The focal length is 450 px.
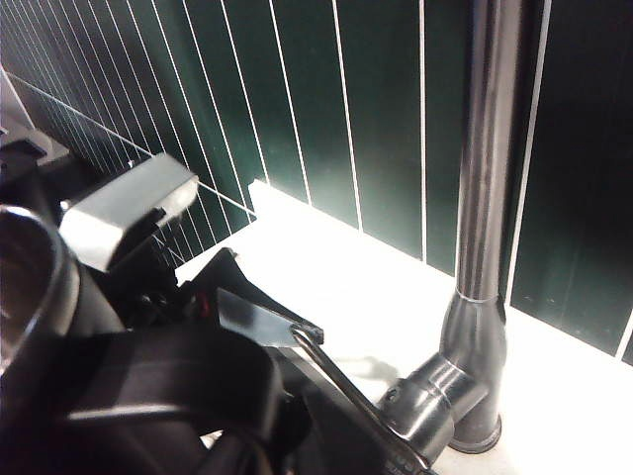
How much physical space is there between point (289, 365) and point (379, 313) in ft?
0.332

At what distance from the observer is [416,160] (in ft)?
1.117

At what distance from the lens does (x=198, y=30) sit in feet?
1.592

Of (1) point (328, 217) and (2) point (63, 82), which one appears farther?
(2) point (63, 82)

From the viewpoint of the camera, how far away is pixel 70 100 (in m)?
1.044

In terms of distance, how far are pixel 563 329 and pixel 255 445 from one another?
0.980 ft

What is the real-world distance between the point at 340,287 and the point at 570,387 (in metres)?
0.223

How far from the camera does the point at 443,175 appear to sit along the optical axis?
0.327 metres

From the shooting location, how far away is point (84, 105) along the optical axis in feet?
3.211

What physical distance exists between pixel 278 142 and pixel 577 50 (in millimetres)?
311

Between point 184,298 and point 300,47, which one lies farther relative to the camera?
point 300,47

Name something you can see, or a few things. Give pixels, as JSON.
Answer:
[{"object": "mug", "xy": [30, 298]}]

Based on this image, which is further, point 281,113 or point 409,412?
point 281,113

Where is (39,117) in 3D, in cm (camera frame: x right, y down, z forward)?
(-87.8, -36.9, 140.1)

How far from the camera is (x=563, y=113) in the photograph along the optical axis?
0.794 ft

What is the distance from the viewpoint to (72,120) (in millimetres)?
1102

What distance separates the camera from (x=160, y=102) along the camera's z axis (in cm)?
66.7

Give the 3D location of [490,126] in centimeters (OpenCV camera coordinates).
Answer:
(6.7, -4.4, 18.1)
